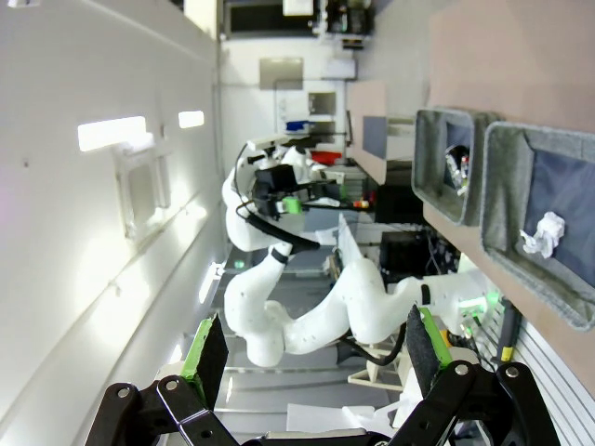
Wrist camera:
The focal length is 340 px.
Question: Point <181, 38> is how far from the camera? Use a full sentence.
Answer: The camera sees point <181, 38> at a depth of 3.856 metres.

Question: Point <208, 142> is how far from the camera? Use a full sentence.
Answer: The camera sees point <208, 142> at a depth of 5.375 metres.

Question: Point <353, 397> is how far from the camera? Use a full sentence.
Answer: The camera sees point <353, 397> at a depth of 3.310 metres.

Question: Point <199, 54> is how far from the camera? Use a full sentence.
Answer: The camera sees point <199, 54> at a depth of 4.697 metres.

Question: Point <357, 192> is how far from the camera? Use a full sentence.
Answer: The camera sees point <357, 192> at a depth of 2.202 metres.

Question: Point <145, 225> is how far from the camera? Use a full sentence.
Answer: The camera sees point <145, 225> at a depth of 2.985 metres.

